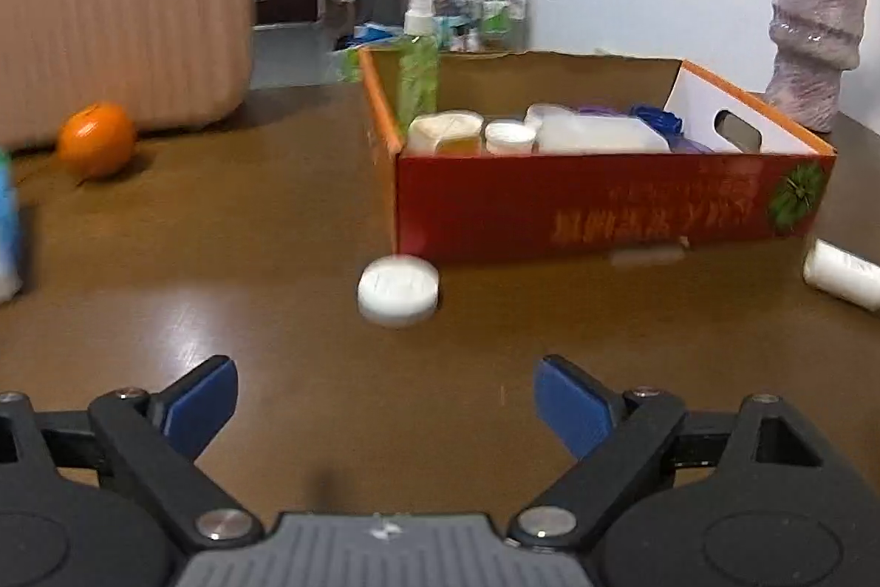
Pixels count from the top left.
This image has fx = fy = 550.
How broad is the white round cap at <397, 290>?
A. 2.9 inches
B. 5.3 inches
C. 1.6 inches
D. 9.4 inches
C.
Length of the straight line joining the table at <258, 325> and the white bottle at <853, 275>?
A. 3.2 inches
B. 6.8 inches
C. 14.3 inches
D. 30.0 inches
C.
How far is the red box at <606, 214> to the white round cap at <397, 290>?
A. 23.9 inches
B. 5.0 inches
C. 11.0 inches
B.
